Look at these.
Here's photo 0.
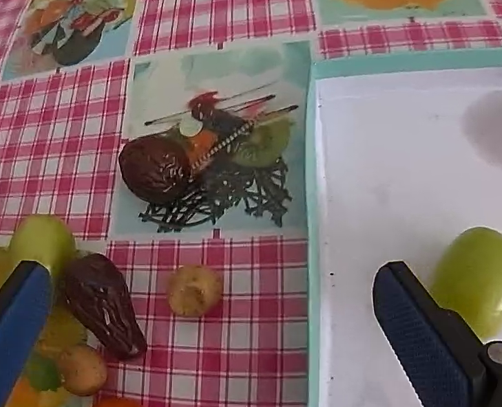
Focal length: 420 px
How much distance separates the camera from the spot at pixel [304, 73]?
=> approx. 23.1 centimeters
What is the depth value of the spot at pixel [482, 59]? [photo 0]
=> approx. 19.0 centimeters
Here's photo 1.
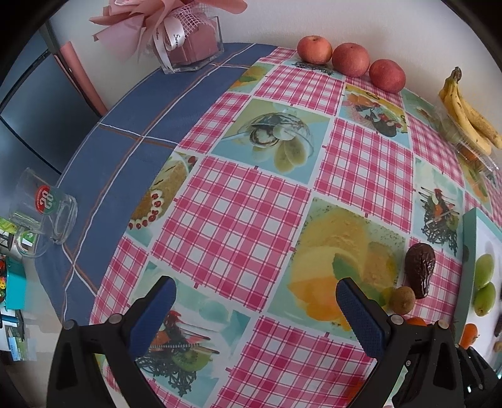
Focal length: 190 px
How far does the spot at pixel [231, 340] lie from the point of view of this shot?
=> approx. 13.9 centimeters
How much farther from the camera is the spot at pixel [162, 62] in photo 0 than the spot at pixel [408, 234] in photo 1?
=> 9.5 centimeters
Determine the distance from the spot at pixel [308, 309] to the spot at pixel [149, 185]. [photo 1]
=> approx. 21.1 centimeters
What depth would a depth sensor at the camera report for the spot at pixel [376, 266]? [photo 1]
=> approx. 14.9 centimeters
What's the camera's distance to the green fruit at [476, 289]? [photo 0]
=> approx. 14.3 centimeters
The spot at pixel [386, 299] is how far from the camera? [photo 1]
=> approx. 13.7 centimeters
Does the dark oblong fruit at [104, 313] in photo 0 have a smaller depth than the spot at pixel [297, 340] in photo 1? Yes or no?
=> no
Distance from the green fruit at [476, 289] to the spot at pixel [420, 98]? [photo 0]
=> approx. 11.1 centimeters
